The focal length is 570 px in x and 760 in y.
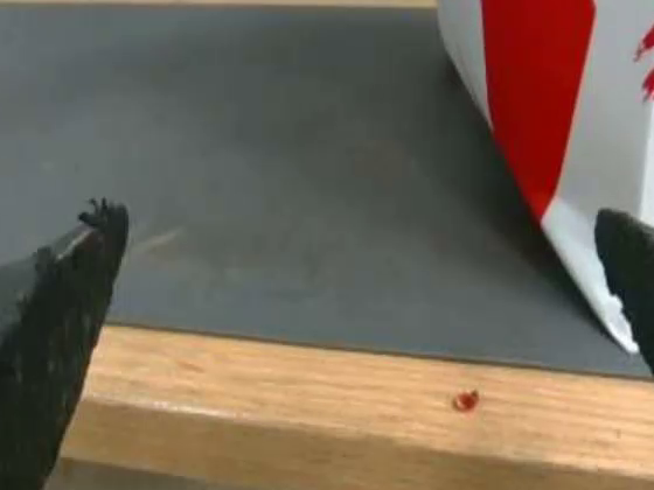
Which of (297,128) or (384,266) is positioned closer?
(384,266)

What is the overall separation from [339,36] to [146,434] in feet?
1.143

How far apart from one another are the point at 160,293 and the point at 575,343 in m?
0.153

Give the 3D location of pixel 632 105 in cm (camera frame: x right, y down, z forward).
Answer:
(9.4, -3.2, 17.4)

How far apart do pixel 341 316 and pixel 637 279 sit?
11.4 centimetres

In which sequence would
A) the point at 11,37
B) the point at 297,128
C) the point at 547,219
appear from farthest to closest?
1. the point at 11,37
2. the point at 297,128
3. the point at 547,219

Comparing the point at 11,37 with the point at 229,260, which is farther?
the point at 11,37

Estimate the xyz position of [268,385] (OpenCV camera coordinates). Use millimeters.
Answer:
(-19, 34, 186)

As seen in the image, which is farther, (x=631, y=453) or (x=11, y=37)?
(x=11, y=37)

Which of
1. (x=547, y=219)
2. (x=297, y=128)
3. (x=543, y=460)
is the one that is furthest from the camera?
(x=297, y=128)

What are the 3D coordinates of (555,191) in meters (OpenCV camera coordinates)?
(0.084, -0.015, 0.209)

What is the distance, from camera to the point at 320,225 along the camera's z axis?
0.255 meters

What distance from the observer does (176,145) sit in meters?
0.322

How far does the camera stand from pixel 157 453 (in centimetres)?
18.6

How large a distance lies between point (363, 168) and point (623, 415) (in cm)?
15.6

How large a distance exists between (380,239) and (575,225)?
78 mm

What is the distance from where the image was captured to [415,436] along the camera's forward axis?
0.558ft

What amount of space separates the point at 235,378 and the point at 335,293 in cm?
5.0

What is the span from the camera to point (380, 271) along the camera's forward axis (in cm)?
22.9

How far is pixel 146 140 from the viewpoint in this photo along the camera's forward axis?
329 millimetres

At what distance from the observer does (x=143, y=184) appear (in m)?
0.287

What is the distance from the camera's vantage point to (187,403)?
0.180 m

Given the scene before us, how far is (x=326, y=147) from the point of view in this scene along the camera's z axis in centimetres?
31.5
